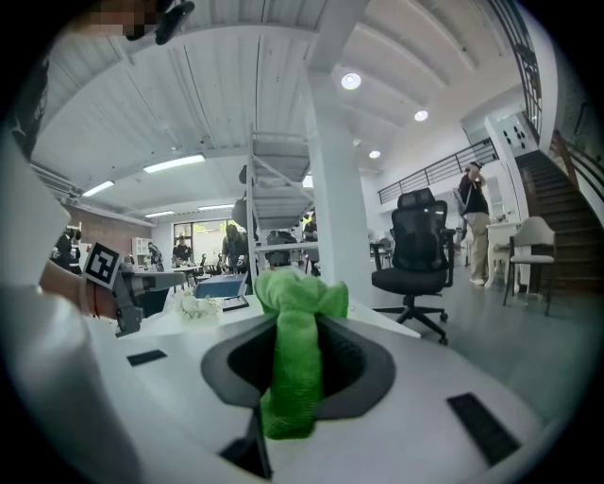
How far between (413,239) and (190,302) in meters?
1.536

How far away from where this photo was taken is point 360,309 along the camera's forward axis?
46.2cm

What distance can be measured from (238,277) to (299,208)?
1269 millimetres

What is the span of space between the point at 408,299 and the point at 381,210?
22.103 ft

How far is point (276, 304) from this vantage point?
3.85 inches

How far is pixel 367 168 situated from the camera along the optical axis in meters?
6.223

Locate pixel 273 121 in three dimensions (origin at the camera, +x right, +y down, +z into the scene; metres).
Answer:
(-0.464, -1.830, 1.738)

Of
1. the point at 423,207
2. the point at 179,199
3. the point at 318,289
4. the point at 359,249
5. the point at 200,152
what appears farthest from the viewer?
the point at 179,199

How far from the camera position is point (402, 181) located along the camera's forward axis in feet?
18.466

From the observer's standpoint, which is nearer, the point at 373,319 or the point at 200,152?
the point at 373,319

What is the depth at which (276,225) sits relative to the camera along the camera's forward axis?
2.307 metres

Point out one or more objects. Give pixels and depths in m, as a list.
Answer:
- cloth (294, 359): 0.075 m

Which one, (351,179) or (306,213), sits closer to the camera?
(351,179)

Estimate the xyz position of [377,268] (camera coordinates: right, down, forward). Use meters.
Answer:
(0.621, 0.225, 1.117)

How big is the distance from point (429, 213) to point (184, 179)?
4.492 m

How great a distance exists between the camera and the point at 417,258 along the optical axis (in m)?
1.013

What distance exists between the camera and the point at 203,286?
1524 mm

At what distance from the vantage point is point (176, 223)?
4.187 m
